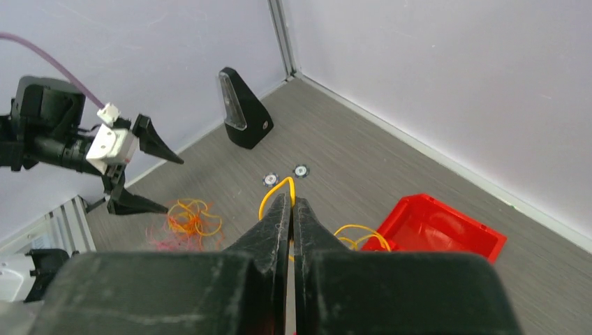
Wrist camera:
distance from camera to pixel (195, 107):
0.881m
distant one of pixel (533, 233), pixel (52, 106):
pixel (533, 233)
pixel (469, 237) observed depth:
0.513m
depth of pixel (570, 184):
0.493m
